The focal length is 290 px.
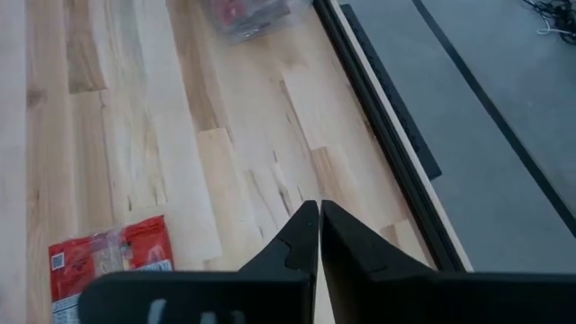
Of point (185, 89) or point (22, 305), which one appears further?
point (185, 89)

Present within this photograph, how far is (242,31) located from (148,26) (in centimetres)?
13.1

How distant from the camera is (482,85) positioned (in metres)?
1.72

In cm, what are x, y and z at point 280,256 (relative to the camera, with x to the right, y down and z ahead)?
(-0.2, 2.0, 6.5)

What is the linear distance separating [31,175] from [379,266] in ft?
1.25

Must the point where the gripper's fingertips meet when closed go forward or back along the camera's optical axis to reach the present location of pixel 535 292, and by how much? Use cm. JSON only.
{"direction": "back", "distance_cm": 7.5}

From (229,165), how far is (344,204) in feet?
0.48

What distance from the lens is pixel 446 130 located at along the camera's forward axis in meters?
1.53

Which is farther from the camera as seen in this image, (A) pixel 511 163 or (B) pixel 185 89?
(A) pixel 511 163

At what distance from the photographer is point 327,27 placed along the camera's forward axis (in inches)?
18.61

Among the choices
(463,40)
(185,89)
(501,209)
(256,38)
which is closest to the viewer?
(185,89)

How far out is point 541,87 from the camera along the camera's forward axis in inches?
70.05

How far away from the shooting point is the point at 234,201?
0.33 meters

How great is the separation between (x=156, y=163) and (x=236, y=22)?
0.23 metres

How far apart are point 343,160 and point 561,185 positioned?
1747 millimetres

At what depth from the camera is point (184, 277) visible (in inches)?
1.34

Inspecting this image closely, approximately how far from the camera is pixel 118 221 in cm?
30.2

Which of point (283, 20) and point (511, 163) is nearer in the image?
point (283, 20)

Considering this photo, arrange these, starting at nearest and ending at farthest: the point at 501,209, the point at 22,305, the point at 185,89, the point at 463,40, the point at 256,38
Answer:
the point at 22,305 → the point at 185,89 → the point at 256,38 → the point at 501,209 → the point at 463,40

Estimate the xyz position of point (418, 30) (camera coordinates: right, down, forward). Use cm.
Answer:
(81.3, -84.1, 182.6)

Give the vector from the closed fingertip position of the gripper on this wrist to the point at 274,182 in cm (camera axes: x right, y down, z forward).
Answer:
(-2.9, 0.3, 24.0)

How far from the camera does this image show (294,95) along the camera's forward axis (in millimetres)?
408

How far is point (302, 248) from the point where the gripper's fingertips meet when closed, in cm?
4.2

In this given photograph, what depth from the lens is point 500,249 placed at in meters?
1.31

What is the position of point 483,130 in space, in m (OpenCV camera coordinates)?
(1.049, -0.180, 1.571)

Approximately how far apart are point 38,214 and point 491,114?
195.2 cm

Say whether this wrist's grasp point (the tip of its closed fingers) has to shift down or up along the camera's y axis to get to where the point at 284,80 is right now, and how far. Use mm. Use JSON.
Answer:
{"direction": "up", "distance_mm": 137}
